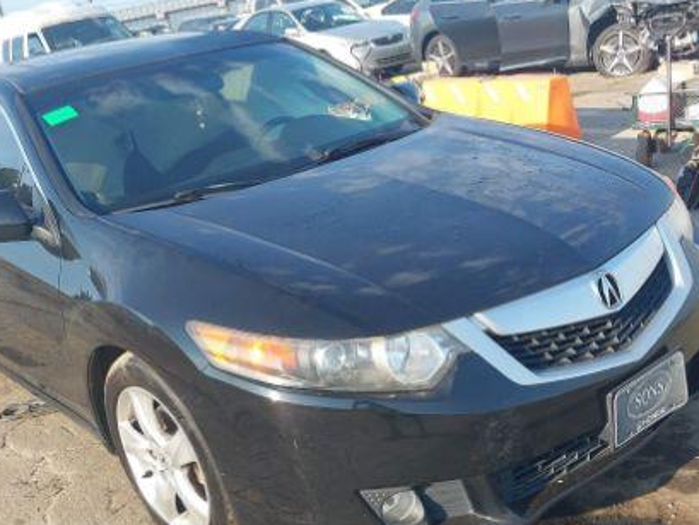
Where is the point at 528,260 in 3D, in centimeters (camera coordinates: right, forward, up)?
(51, 267, 0)

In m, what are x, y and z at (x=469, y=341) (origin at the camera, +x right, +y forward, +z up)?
(0.32, 2.47, -0.21)

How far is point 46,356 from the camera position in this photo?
3.57 metres

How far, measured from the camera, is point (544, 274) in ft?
8.63

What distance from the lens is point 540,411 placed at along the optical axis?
8.13 ft

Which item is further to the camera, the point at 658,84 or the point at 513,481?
the point at 658,84

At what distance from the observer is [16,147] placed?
3.68 meters

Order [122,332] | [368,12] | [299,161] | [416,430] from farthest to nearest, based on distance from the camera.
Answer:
[368,12]
[299,161]
[122,332]
[416,430]

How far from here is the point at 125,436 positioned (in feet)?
10.6

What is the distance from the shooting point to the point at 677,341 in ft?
9.44

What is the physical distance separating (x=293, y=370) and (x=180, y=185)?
47.2 inches

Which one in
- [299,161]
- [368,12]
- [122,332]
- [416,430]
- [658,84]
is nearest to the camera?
[416,430]

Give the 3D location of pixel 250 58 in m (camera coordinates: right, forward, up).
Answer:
(-0.45, 4.23, 0.91)

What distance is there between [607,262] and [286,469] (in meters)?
1.11

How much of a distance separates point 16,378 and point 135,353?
143cm

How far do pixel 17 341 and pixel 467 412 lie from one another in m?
2.19

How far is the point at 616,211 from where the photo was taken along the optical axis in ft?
9.97

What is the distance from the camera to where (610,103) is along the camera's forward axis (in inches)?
395

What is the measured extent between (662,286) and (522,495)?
855 millimetres

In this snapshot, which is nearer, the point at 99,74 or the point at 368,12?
the point at 99,74

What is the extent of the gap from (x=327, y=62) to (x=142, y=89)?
1.04 m

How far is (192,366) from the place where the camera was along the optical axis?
268 centimetres
